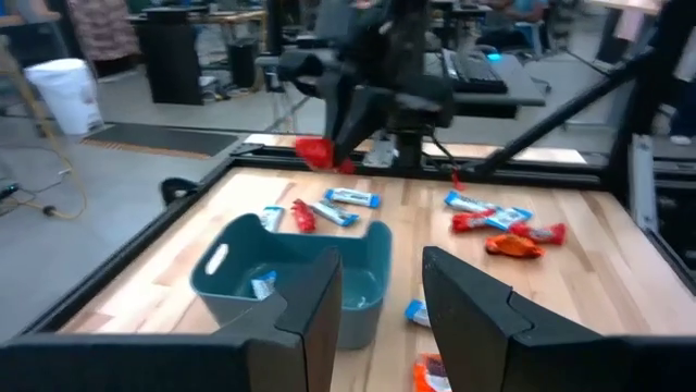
How far forward, along the gripper's axis, is the teal-blue basket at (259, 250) from the tips of the jaws?
Answer: Approx. 31.6 cm.
I need to line up with the teal-blue basket. How far sideways?
Answer: Left: 13.2 cm.
